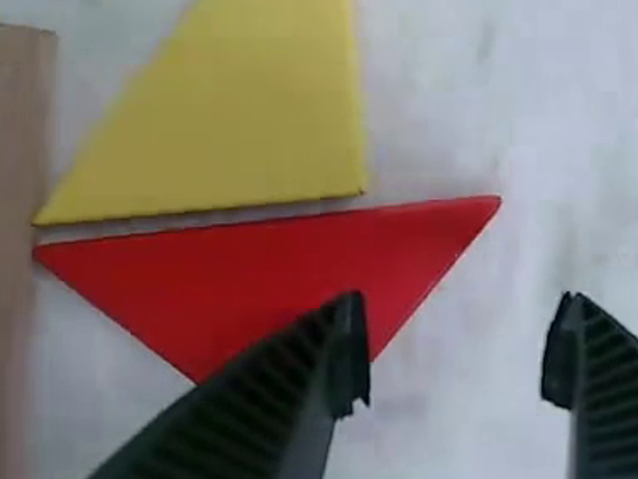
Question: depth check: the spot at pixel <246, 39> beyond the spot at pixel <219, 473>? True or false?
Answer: true

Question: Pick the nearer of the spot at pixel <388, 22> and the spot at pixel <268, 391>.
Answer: the spot at pixel <268, 391>

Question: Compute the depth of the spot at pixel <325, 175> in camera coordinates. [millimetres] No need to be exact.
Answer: 152 mm

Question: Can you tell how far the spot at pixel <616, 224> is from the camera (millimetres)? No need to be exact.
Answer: 142 mm

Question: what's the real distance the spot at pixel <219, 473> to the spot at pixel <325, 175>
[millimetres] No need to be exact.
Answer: 75 mm

